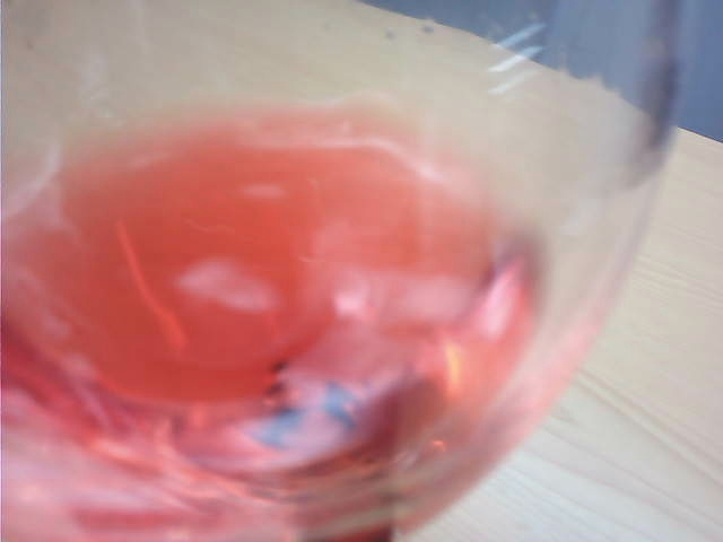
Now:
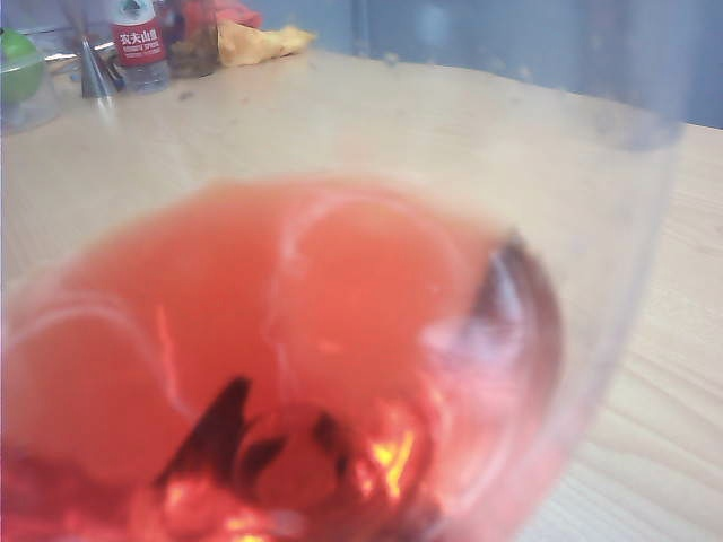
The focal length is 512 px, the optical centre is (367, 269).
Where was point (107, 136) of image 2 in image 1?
out of view
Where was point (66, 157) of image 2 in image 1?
out of view
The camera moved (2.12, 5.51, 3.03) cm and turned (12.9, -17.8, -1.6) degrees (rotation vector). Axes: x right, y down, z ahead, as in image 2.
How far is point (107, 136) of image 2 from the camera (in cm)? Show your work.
In image 1: out of view, so can't triangulate
Depth ≈ 60.5 cm
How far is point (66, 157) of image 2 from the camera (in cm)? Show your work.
In image 1: out of view, so can't triangulate
Depth ≈ 54.9 cm
